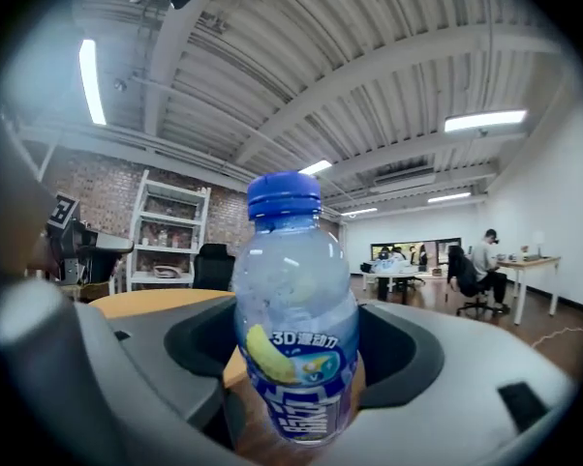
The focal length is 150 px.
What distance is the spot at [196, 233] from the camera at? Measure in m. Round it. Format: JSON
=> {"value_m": 2.29}
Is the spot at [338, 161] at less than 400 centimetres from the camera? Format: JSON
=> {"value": true}
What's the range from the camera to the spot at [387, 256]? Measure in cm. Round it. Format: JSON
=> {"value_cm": 364}
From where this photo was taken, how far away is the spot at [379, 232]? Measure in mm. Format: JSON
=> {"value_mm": 4626}
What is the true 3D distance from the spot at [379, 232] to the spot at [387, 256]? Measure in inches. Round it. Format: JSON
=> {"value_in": 49}
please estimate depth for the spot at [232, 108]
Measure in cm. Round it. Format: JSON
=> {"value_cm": 155}
